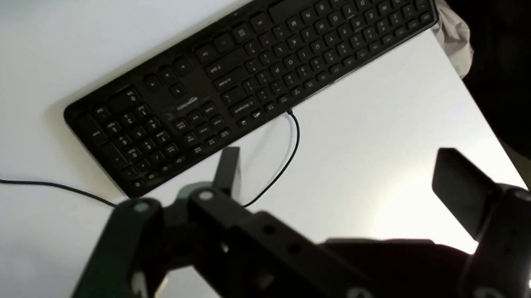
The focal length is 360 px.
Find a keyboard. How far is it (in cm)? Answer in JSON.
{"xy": [241, 71], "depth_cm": 42.1}
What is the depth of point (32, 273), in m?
0.474
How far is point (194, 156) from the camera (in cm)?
44.5
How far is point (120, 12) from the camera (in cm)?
38.1
